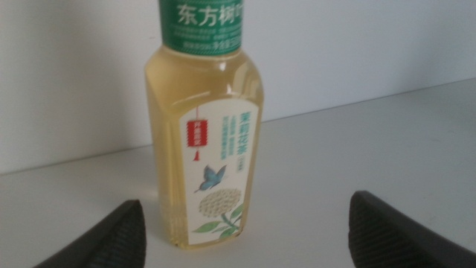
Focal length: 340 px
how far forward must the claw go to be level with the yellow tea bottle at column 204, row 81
Along where the gripper points, the separation between its tips and the yellow tea bottle at column 204, row 81 is 7.1 cm.
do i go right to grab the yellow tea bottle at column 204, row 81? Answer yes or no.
no
